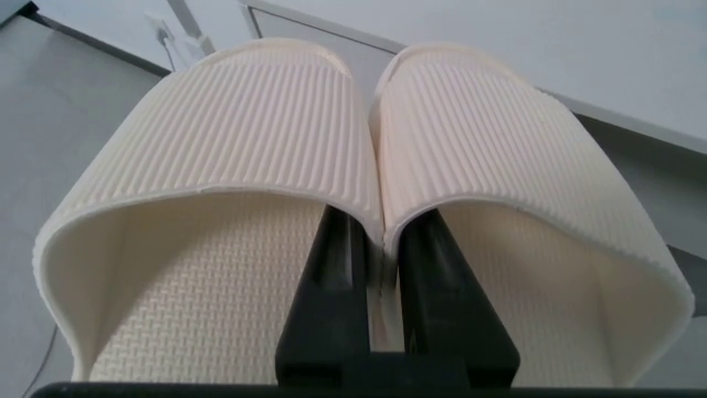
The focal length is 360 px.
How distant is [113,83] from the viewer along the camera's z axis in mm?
1281

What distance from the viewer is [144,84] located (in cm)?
124.1
